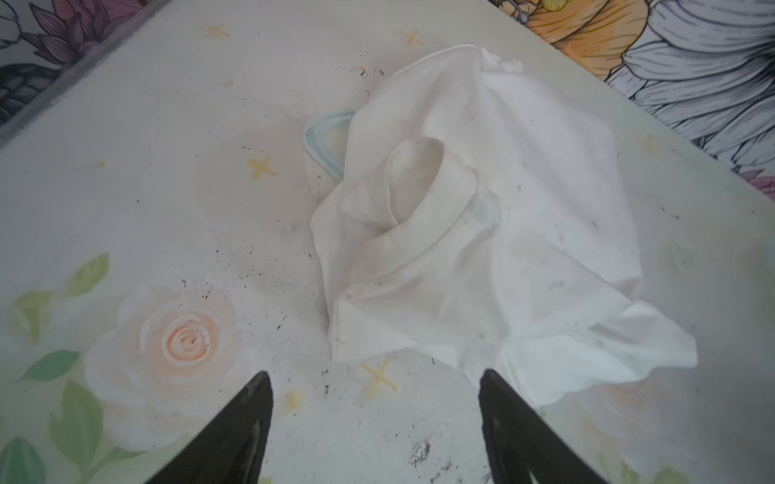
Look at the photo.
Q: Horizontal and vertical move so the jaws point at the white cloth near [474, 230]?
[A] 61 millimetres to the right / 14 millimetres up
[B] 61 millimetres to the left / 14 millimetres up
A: A
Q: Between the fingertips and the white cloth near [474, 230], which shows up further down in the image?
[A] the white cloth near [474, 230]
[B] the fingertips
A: B
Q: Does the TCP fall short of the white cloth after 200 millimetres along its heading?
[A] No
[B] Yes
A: A
